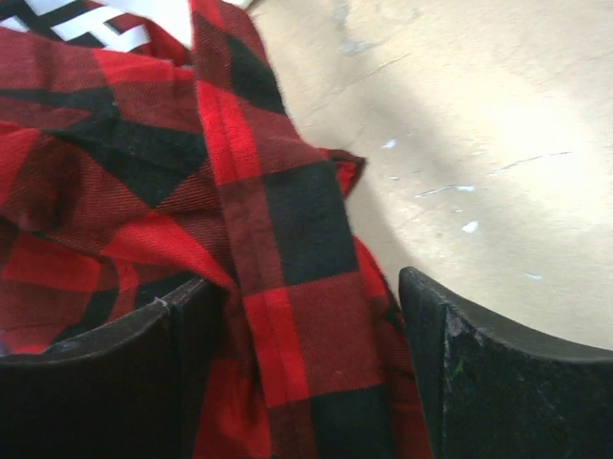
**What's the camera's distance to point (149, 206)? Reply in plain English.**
The distance from the camera to point (149, 206) is 5.7 inches.

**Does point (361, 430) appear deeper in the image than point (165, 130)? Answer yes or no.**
No

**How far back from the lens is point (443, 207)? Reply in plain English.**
In this image, the depth of point (443, 207) is roughly 8.0 inches.

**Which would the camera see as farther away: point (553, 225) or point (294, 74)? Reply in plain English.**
Of point (553, 225) and point (294, 74), the more distant from the viewpoint is point (294, 74).

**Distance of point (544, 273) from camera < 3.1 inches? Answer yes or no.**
No

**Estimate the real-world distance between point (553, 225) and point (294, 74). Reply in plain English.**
Between point (553, 225) and point (294, 74), the distance is 8.1 inches.

